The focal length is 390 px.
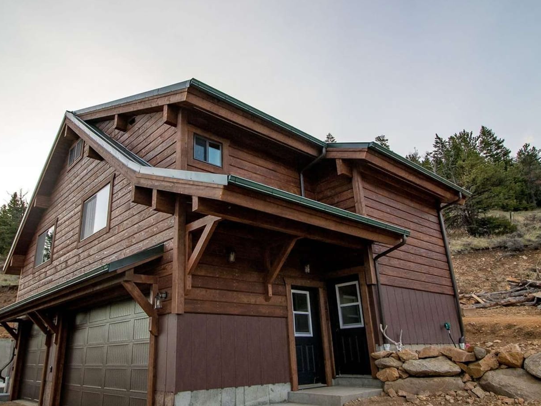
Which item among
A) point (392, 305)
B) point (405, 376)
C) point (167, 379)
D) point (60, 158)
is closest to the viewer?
point (167, 379)

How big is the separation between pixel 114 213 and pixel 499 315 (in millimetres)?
15045

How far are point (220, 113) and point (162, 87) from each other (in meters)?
1.27

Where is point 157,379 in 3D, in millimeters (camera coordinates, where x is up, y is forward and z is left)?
(-2760, 5921, 1783)

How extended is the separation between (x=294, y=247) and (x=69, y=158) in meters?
8.08

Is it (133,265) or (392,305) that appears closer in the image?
(133,265)

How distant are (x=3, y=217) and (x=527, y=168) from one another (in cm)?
5097

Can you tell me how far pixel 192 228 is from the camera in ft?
20.2

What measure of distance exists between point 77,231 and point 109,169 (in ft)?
6.94

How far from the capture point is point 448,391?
639cm

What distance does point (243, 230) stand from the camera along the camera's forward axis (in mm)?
7015

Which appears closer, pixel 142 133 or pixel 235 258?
pixel 235 258

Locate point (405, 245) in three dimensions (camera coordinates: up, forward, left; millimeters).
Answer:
(-987, 9465, -3093)

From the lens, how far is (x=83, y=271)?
30.2ft

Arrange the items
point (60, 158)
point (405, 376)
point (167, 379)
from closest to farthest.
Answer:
point (167, 379) → point (405, 376) → point (60, 158)

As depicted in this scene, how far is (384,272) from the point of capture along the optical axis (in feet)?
27.9

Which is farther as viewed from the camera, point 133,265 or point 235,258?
point 235,258

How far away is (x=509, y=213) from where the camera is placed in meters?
33.5

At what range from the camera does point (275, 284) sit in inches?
303

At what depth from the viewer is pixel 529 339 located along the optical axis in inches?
457

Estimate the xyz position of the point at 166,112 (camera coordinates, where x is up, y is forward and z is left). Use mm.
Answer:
(1750, 7365, 2044)

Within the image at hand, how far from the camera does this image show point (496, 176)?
32792 mm

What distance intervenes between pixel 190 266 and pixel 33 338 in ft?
28.6
